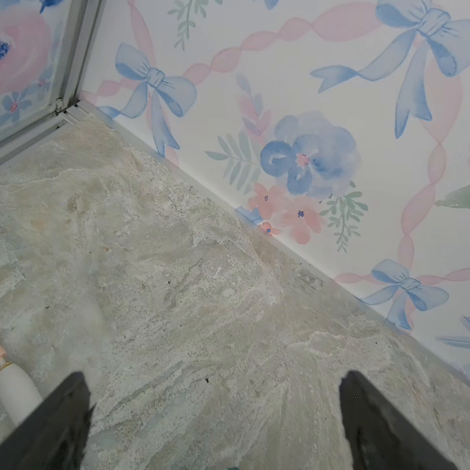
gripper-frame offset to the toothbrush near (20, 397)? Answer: Left by 16.8 centimetres, then down by 18.0 centimetres, then forward by 11.6 centimetres
